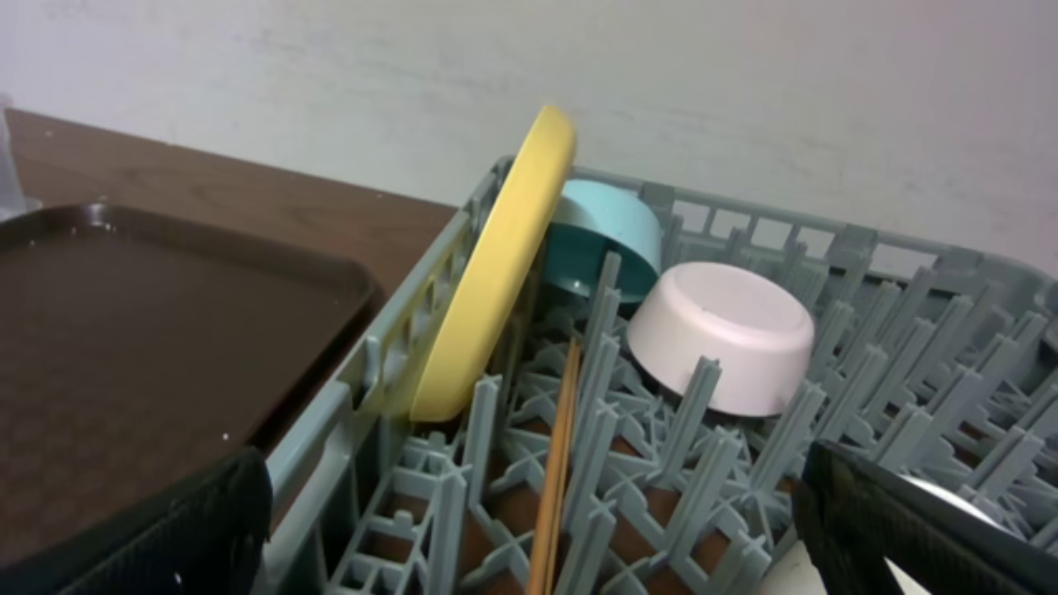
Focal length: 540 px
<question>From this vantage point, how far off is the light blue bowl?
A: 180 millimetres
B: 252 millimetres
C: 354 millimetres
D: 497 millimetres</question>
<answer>C: 354 millimetres</answer>
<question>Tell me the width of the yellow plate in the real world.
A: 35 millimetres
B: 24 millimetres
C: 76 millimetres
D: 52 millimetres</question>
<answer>B: 24 millimetres</answer>
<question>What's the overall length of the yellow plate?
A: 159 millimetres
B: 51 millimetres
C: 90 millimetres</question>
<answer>A: 159 millimetres</answer>
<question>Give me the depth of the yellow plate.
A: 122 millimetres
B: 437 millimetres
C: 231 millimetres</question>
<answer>C: 231 millimetres</answer>
